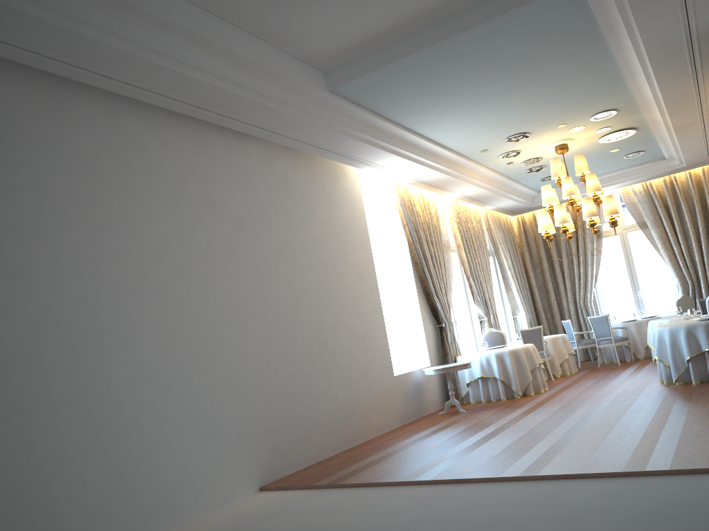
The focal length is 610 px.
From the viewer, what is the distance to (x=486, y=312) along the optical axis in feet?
43.9

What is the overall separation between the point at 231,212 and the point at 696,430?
5.33 metres

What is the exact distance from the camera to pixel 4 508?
4.42m

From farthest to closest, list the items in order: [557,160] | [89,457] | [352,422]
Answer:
[557,160]
[352,422]
[89,457]

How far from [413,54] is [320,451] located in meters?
4.84

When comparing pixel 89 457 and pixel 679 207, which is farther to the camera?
pixel 679 207

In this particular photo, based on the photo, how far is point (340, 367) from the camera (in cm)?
843

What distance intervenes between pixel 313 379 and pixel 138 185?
3291 mm

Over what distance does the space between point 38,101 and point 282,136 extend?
3.02 metres

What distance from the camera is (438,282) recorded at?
1145 cm

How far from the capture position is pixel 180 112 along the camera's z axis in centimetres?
652

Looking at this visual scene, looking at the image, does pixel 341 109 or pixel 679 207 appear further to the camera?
pixel 679 207

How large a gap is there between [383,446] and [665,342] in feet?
14.9

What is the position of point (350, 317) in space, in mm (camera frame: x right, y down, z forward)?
(-55, 751, 8937)

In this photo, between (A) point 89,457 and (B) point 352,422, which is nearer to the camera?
(A) point 89,457

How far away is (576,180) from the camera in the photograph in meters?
14.6

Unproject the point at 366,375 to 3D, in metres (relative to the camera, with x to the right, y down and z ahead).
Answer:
(0.18, 1.61, 8.96)

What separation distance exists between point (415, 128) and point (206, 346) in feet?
15.1

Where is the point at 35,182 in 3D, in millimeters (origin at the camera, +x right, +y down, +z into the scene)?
(-2690, -698, 5181)

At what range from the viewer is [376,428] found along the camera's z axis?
29.1ft

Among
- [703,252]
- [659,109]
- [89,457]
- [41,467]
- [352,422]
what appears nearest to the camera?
[41,467]

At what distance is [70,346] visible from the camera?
5.13m

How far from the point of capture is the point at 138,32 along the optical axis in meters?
5.17
